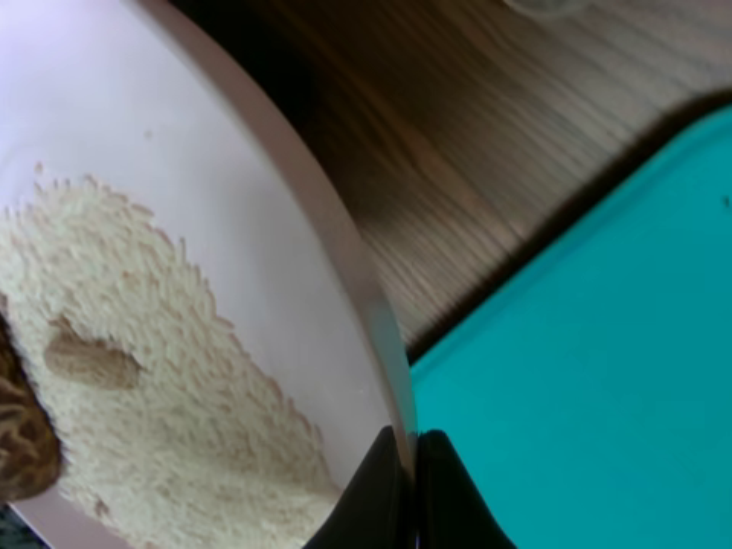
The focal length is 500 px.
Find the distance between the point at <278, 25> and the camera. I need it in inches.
8.3 inches
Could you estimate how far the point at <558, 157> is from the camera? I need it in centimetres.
20.6 centimetres
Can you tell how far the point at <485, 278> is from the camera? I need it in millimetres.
239 millimetres
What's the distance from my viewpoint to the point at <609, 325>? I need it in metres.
0.231 metres
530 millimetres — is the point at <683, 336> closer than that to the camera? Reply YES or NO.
YES
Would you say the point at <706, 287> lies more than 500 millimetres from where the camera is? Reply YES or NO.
NO
